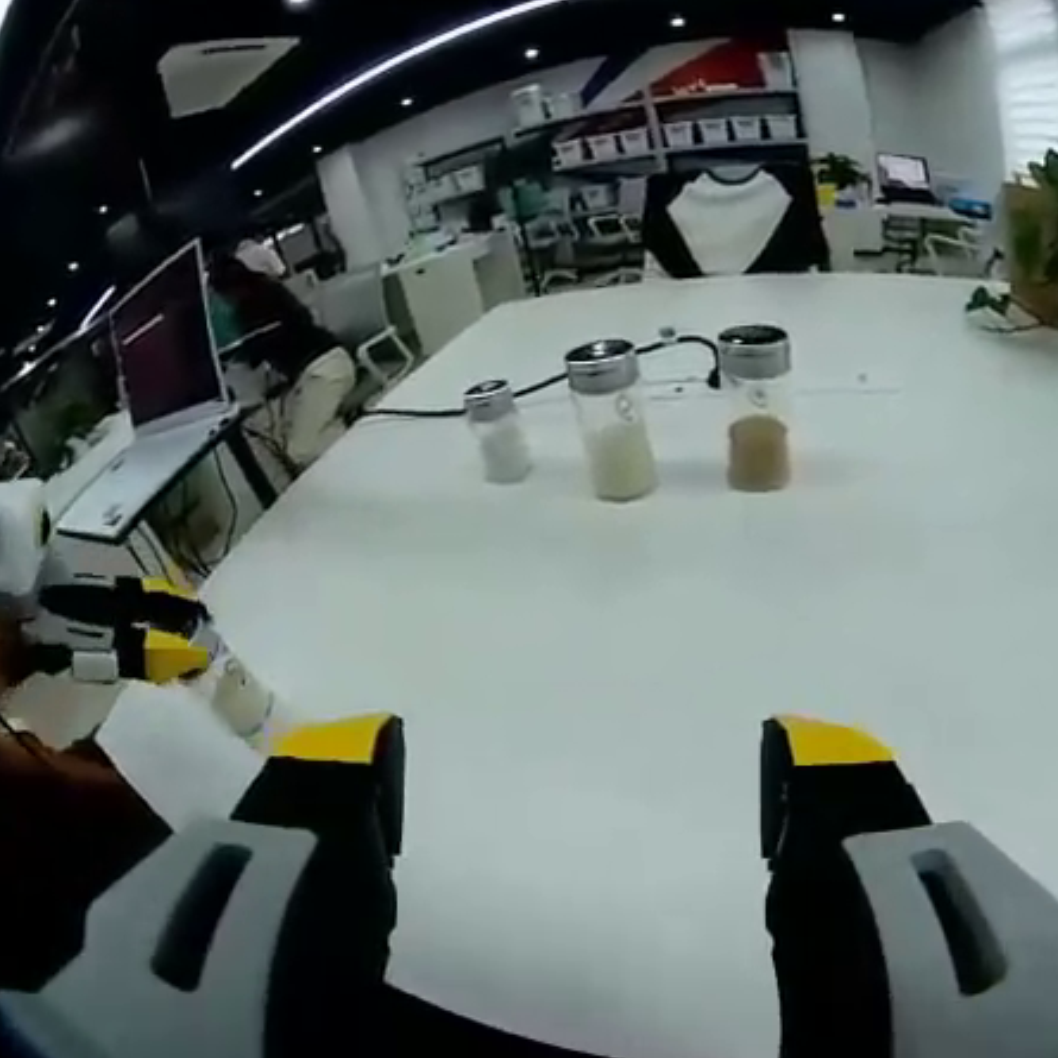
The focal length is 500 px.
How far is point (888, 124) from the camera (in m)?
3.04
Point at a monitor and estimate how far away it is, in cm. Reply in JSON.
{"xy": [162, 381], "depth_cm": 55.7}
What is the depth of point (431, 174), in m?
4.67
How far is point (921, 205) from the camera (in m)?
2.09
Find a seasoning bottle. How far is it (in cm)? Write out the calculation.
Position in the image: (600, 367)
Edges: (580, 425), (644, 415)
Size in pixels = √((644 − 580)² + (425 − 415)²) = 65 px
Actual size ≈ 5.0 cm
Distance from the camera = focal length × actual size ÷ size in pixels = 500 × 5.0 ÷ 65 = 38.5 cm
